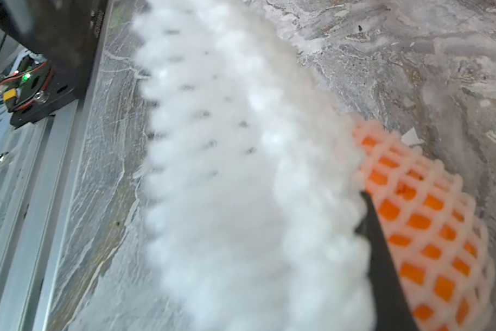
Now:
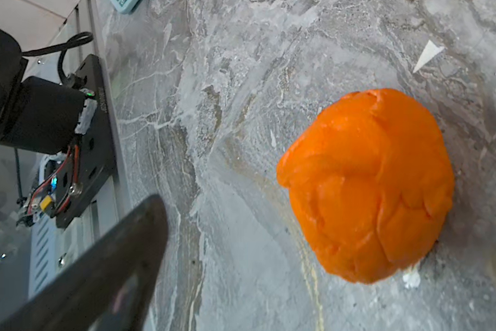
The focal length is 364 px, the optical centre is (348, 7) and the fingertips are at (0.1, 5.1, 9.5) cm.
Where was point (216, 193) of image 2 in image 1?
[163, 167]
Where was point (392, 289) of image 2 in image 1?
out of view
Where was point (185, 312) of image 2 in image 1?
[92, 268]
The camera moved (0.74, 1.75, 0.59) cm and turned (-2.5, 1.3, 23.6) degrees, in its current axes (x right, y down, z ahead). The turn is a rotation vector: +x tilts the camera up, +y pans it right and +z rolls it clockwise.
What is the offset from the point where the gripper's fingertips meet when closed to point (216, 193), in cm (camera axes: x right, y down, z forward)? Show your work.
Match in image 1: (163, 167)
Lens distortion: small, but non-square pixels can throw off triangulation
Depth ~ 24.2 cm
Right of the camera ~ -8.8 cm
Down from the camera ~ 11.5 cm
Offset = (right, down, depth) - fingertips = (-8.8, 11.5, 24.2) - (0.1, 5.1, 9.5) = (-8.9, 6.4, 14.7) cm
Between the fingers? no
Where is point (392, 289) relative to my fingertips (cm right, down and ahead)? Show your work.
Match in image 1: out of view, so can't triangulate
Depth ~ 15.6 cm
Right of the camera ~ 1.9 cm
Down from the camera ~ 11.3 cm
Offset = (right, down, depth) - fingertips = (1.9, 11.3, 15.6) - (0.1, 5.1, 9.5) = (1.8, 6.2, 6.1) cm
Between the fingers? no
